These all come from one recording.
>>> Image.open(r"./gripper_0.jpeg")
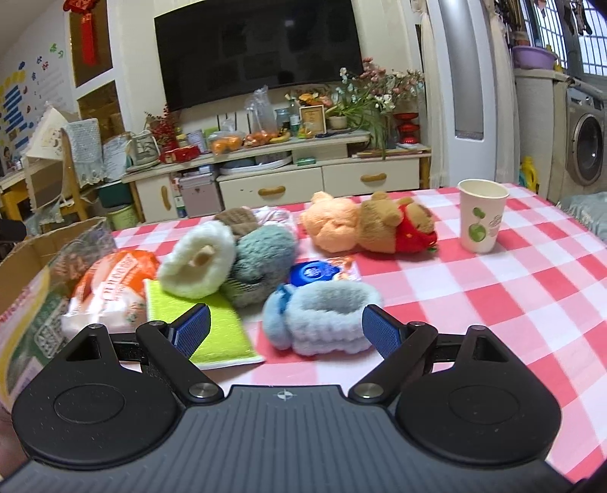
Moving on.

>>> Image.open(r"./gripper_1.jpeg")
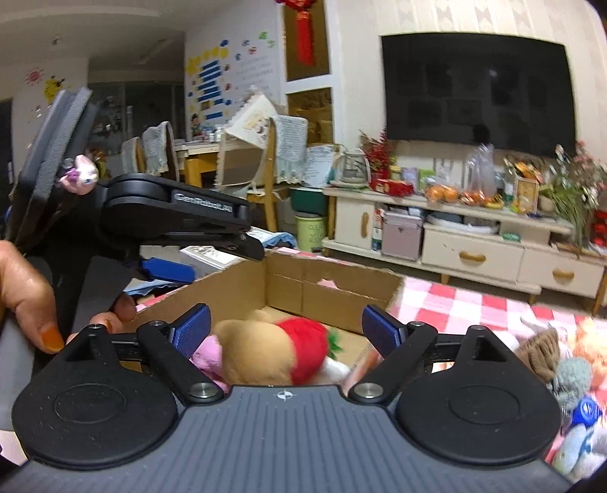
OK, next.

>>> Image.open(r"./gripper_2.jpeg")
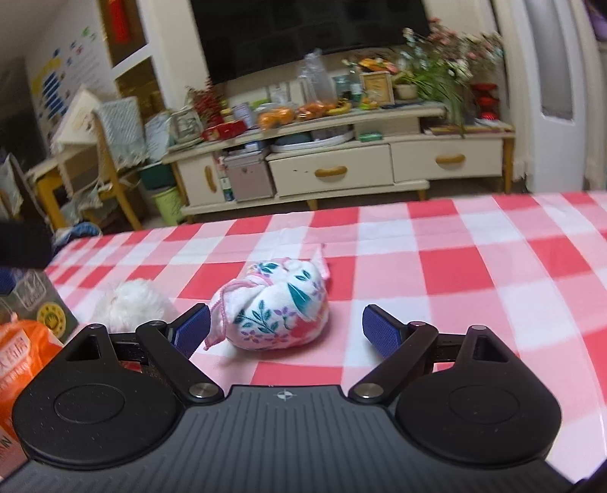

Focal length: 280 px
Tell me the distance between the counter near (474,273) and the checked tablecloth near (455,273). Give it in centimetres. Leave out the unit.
1.7
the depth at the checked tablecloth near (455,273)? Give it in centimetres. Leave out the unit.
19.5
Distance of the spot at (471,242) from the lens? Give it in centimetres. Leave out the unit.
21.9
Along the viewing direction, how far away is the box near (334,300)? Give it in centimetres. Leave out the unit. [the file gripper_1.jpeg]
35.5
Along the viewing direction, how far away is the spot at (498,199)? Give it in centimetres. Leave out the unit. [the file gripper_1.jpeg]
101.7
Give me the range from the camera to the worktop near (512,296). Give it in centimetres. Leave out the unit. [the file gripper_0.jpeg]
21.7
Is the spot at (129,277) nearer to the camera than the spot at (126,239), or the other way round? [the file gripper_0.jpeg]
spot at (129,277)
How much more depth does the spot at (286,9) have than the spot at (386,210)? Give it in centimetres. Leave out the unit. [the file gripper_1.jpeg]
30.0
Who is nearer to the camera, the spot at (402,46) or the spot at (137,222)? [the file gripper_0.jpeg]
spot at (402,46)
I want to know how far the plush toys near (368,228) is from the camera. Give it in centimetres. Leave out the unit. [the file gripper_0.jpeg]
31.6
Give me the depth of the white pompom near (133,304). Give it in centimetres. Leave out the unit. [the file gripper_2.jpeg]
15.2
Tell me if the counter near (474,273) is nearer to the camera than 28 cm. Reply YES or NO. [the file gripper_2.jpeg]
YES.
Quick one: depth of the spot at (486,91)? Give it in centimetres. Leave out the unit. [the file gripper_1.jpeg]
100.5
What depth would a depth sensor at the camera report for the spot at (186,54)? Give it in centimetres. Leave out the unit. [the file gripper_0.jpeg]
127.5
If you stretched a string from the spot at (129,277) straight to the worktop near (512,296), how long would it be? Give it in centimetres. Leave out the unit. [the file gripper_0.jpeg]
38.7
